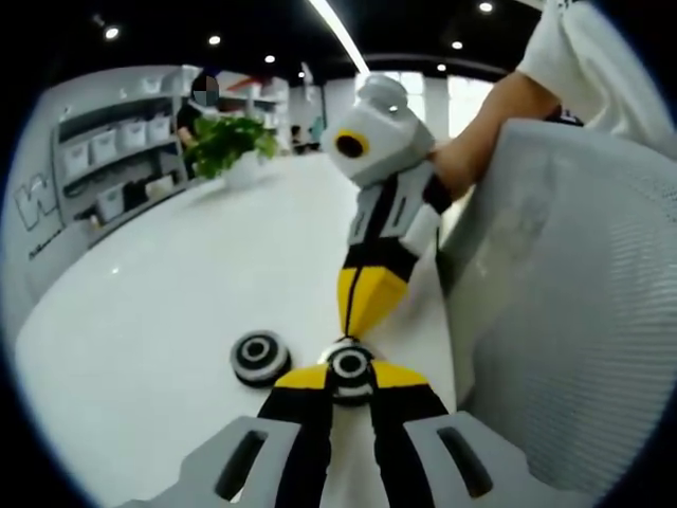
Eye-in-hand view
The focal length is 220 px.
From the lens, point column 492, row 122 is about 17cm away.
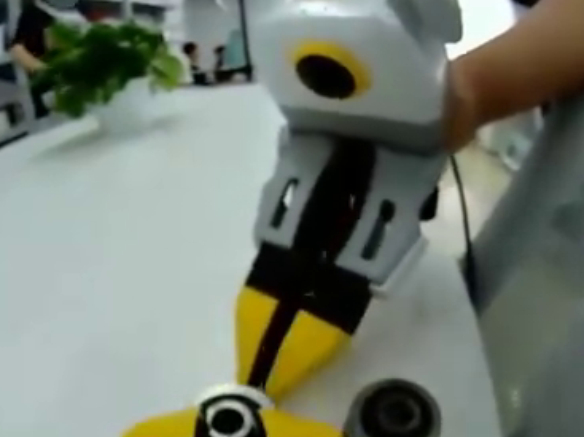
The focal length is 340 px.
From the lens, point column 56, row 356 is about 15cm away.
